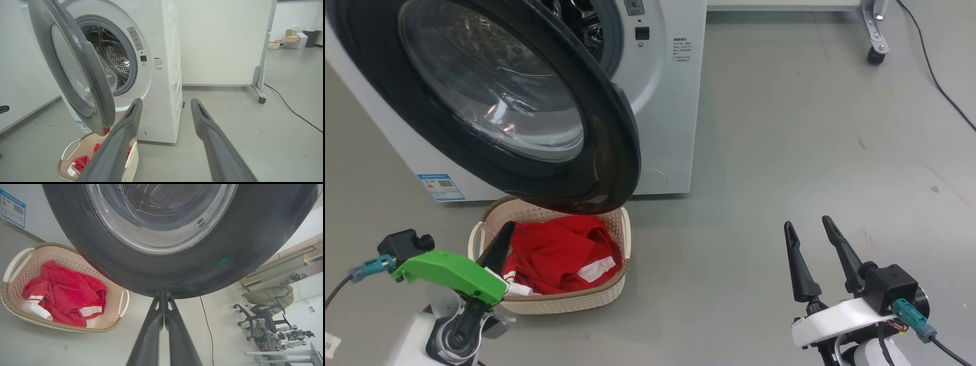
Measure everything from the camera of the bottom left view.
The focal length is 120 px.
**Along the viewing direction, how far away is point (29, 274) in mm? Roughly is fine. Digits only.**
297

